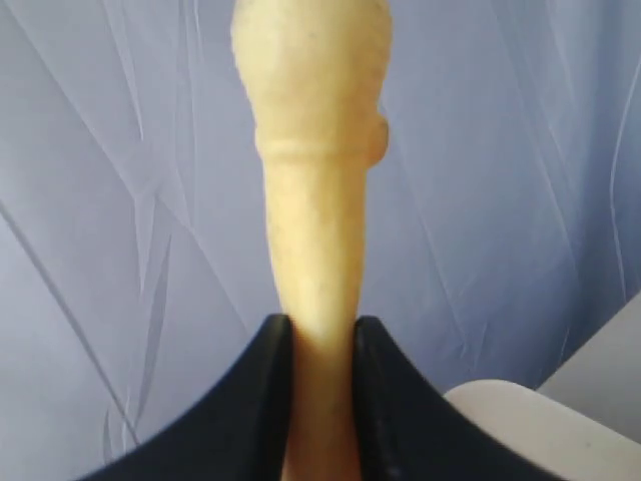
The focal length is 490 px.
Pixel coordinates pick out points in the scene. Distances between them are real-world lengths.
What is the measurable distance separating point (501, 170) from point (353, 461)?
0.605 m

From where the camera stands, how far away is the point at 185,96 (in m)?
0.452

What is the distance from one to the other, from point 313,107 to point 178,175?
39.7cm

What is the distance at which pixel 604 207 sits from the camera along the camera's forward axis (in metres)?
0.781

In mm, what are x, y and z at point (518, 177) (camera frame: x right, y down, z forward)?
(269, -54, 672)

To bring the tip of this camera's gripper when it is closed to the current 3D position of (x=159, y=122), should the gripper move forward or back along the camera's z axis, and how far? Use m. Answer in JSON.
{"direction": "forward", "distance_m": 0.329}

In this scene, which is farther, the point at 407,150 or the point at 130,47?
the point at 407,150

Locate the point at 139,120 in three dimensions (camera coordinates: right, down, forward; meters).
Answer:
(-0.159, -0.086, 0.440)

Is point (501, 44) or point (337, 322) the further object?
point (501, 44)

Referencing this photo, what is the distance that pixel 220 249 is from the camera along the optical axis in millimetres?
506

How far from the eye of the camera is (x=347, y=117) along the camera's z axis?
3.85 inches

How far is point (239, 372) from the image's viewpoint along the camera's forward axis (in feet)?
0.289

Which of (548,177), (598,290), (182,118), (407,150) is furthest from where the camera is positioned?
(598,290)

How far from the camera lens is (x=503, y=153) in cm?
64.9

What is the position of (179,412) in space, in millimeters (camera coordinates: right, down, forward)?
(-148, 205, 524)

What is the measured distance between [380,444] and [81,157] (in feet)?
1.363

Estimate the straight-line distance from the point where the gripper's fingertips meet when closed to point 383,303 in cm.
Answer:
50.7

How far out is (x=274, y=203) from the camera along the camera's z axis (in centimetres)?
10.5

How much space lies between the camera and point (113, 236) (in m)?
0.453

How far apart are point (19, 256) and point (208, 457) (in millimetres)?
427

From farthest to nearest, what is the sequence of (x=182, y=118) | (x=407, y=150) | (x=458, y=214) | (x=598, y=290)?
(x=598, y=290) > (x=458, y=214) > (x=407, y=150) > (x=182, y=118)

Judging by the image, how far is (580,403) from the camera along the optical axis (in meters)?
0.577

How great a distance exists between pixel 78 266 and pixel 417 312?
40.7 cm

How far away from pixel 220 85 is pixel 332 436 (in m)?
0.407

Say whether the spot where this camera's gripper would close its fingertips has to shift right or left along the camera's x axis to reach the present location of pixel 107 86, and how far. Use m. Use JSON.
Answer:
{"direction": "left", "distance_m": 0.181}

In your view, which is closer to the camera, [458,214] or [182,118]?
[182,118]

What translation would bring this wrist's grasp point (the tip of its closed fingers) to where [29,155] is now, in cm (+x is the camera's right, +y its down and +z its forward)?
(-23.7, -8.2, 28.5)
